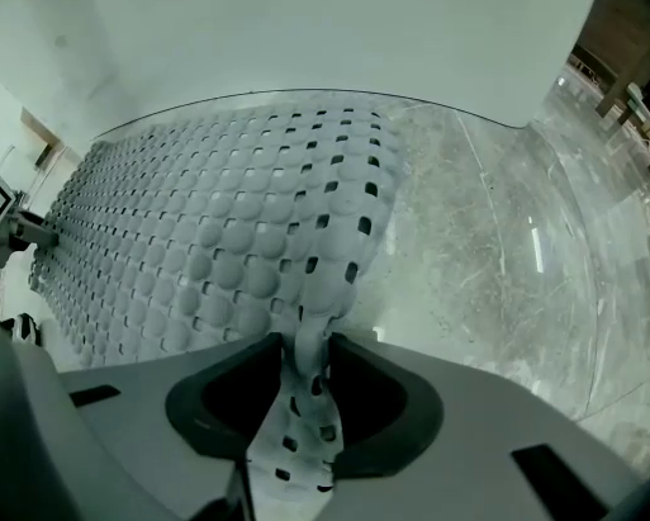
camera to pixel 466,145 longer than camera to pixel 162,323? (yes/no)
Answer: yes
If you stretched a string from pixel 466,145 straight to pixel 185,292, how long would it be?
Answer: 284 mm
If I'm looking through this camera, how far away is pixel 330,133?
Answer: 132 mm
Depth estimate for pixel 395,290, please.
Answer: 123 mm
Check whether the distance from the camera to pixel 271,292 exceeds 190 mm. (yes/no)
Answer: no
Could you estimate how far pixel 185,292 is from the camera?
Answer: 115 mm
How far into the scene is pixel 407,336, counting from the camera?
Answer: 116 mm
